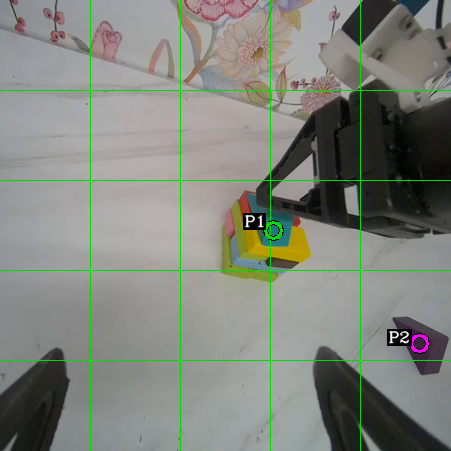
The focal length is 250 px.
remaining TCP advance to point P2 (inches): 5
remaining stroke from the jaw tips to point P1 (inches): 6
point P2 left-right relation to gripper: right
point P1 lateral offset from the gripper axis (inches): right by 3
